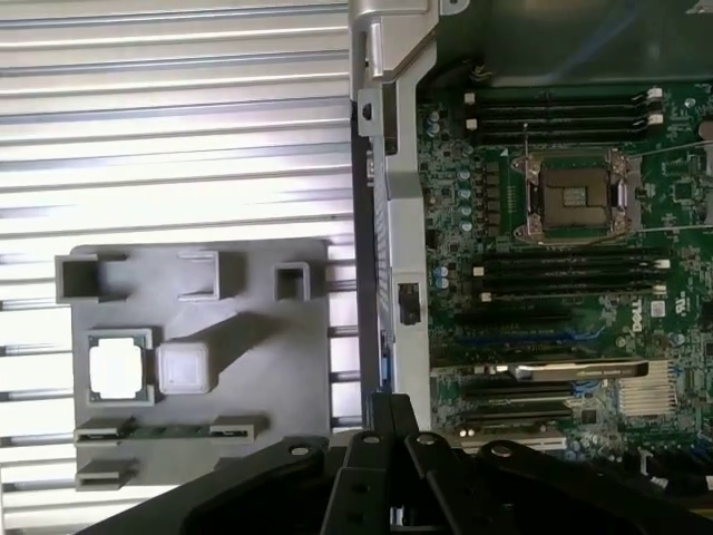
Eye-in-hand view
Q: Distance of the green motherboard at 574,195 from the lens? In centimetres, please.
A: 35.9 centimetres.
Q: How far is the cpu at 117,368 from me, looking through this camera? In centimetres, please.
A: 34.9 centimetres.
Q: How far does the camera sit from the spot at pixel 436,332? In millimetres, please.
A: 363 millimetres.
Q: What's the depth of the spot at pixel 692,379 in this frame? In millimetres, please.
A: 366 millimetres.
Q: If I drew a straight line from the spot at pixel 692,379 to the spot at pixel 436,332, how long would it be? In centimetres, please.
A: 22.1 centimetres.
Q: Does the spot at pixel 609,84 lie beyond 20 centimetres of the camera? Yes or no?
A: Yes.
